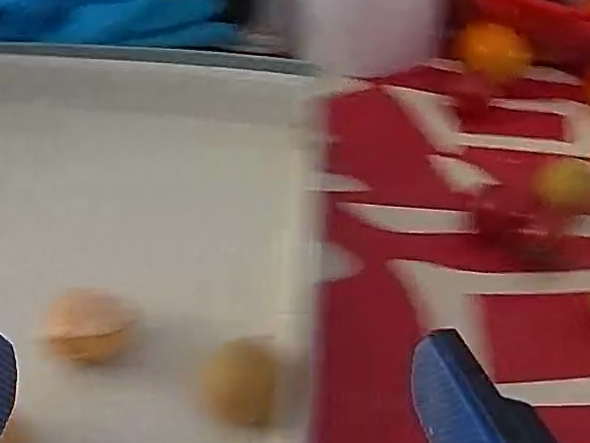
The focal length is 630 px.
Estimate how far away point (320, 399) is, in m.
0.188
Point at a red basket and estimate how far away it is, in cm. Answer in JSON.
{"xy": [533, 4], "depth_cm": 27.7}
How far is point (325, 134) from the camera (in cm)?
28.2
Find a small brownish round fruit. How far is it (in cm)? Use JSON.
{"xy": [240, 382], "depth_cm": 17.0}
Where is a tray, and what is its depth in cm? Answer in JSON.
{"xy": [66, 195], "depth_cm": 25.3}
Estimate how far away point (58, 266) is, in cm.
22.6
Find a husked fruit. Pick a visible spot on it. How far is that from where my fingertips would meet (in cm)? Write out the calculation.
Where the fingertips would meet: pixel (211, 339), depth ≈ 13.1 cm
Husked fruit: pixel (86, 325), depth ≈ 18.4 cm
Ahead = object depth - fingertip depth = 18.4 - 13.1 = 5.3 cm
Right of the fingertips ≈ -3.8 cm
Down from the fingertips ≈ 1.1 cm
Total distance = sqrt(ahead^2 + right^2 + down^2) = sqrt(5.3^2 + (-3.8)^2 + 1.1^2) = 6.6 cm
